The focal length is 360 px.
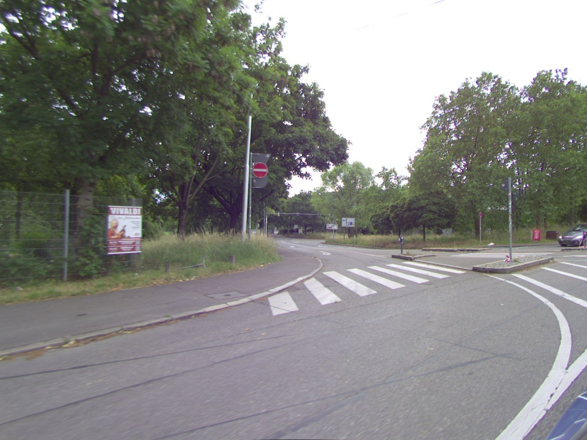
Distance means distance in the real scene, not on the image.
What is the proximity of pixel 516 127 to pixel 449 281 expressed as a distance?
3177cm

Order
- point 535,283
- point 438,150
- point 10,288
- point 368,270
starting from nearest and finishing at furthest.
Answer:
point 10,288 → point 535,283 → point 368,270 → point 438,150

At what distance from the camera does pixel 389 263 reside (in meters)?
14.7

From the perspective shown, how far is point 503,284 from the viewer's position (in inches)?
340

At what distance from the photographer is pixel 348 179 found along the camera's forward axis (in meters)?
63.2

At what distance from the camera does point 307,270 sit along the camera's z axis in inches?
478

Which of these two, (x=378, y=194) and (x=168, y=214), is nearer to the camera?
(x=168, y=214)

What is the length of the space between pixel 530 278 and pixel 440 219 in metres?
24.6

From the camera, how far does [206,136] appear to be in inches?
630

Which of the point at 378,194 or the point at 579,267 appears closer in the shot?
the point at 579,267

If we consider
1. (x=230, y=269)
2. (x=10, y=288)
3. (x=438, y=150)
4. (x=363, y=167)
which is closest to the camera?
(x=10, y=288)

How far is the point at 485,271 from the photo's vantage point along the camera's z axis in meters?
11.1

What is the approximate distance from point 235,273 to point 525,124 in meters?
33.5

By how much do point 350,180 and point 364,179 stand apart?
2.89 metres

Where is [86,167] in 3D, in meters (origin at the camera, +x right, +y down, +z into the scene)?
(-4.95, -1.21, 8.75)

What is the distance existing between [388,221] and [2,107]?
37.8m

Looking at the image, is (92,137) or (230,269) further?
(230,269)

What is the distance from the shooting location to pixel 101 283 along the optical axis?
26.2ft

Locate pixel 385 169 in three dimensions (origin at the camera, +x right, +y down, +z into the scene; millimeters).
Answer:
(14192, -7534, 56014)

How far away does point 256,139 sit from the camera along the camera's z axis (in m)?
22.1

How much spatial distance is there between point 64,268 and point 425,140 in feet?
123

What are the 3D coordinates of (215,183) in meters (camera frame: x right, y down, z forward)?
(-4.87, -2.21, 22.74)

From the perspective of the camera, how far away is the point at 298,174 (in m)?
25.2
